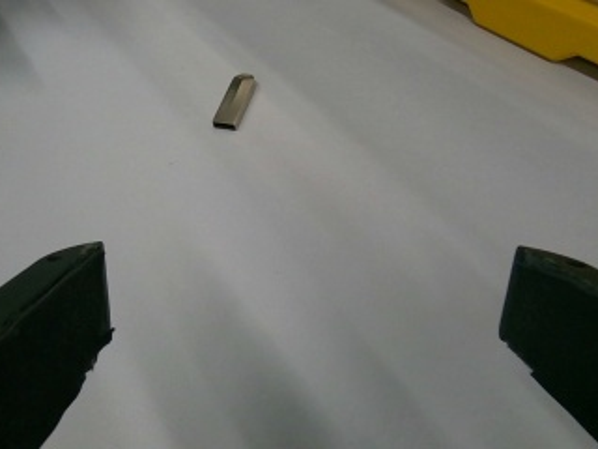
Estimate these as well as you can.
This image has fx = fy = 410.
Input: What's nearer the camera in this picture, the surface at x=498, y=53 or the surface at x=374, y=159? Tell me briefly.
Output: The surface at x=374, y=159, I think.
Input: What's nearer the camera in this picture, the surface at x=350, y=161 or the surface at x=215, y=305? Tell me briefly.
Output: The surface at x=215, y=305, I think.
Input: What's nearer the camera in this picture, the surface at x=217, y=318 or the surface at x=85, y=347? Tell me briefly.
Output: The surface at x=85, y=347, I think.
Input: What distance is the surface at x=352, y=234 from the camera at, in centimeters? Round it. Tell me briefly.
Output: Depth: 17 cm.
